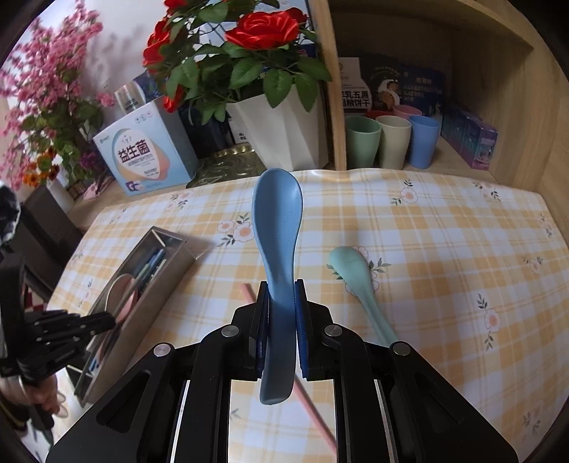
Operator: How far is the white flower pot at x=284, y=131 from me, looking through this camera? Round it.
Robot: 0.32 metres
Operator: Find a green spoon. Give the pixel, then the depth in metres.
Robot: x=355, y=274, 0.22 metres
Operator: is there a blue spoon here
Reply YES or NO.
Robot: YES
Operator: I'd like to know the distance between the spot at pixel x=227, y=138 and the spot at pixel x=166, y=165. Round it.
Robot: 0.21 metres
